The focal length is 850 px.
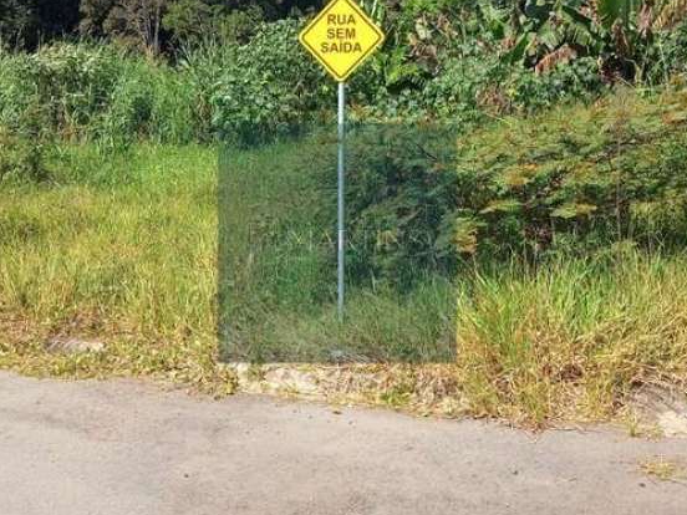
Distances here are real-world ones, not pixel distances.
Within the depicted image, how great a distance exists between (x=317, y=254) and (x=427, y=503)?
2.35m

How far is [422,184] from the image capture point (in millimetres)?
5243

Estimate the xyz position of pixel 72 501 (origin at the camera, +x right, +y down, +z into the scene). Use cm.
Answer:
(-109, 98, 343)

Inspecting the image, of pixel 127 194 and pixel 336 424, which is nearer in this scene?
pixel 336 424

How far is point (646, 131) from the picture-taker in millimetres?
5248

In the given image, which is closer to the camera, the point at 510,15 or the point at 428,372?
the point at 428,372

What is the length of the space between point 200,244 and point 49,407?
219cm

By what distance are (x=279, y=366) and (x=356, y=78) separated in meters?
7.85

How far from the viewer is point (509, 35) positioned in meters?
12.0

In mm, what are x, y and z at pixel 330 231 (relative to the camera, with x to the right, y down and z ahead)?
(-84, -164, 5482)

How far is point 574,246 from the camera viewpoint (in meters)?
5.30

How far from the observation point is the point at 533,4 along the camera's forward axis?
12.4m

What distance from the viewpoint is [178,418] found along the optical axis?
4.25m

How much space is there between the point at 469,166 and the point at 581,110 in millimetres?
1714

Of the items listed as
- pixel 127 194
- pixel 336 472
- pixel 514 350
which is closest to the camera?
pixel 336 472

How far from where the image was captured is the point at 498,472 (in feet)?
11.9

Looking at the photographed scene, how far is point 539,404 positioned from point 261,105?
6.69 m

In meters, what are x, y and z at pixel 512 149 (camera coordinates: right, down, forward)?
(1.07, -0.68, 5.38)

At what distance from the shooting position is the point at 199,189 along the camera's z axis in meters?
8.60

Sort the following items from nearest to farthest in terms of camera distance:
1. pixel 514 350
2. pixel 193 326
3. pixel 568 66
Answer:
pixel 514 350, pixel 193 326, pixel 568 66

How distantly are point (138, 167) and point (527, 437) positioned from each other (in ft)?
24.1

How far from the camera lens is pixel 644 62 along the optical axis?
39.0 ft

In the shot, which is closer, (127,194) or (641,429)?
(641,429)
